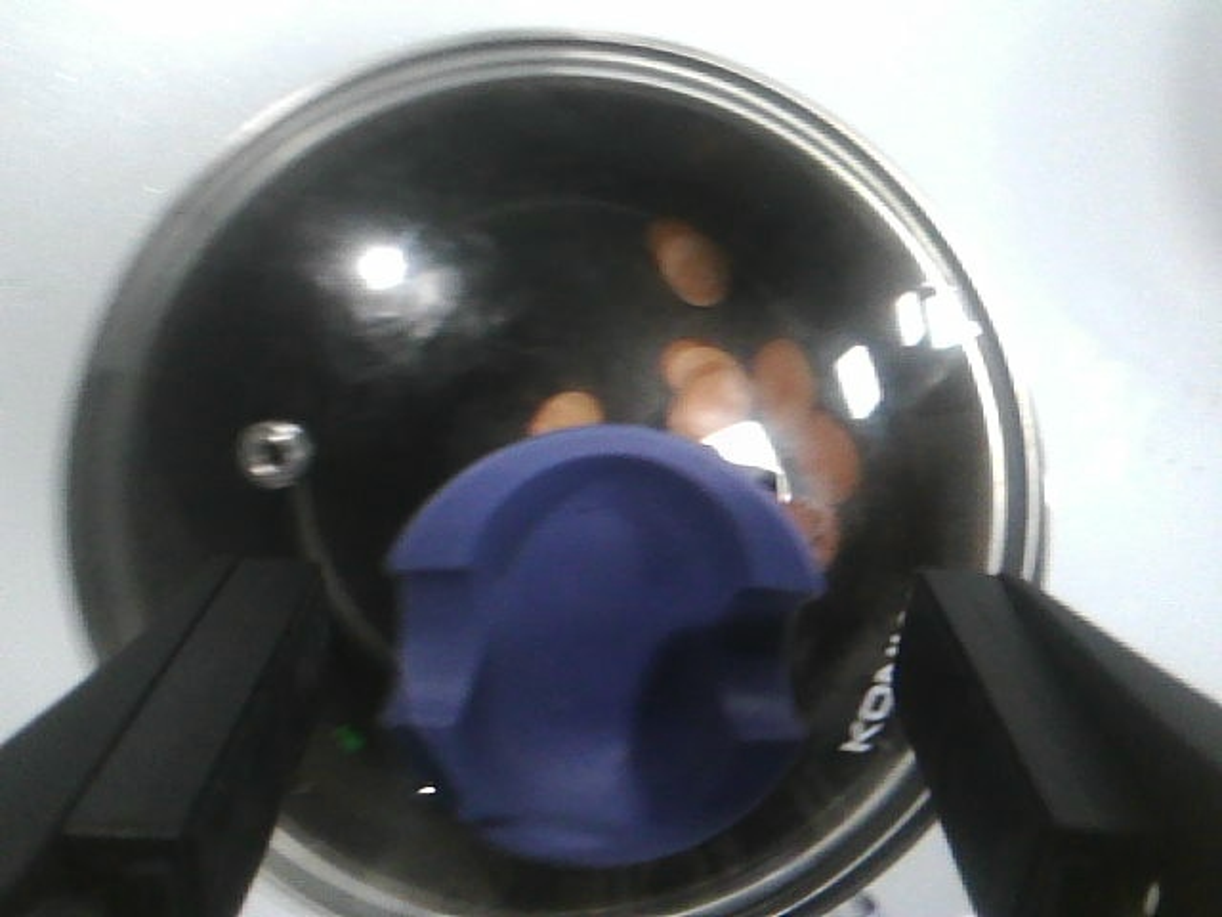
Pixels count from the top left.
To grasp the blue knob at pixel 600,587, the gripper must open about 2.0in.
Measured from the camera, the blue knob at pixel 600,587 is 4.8in away.
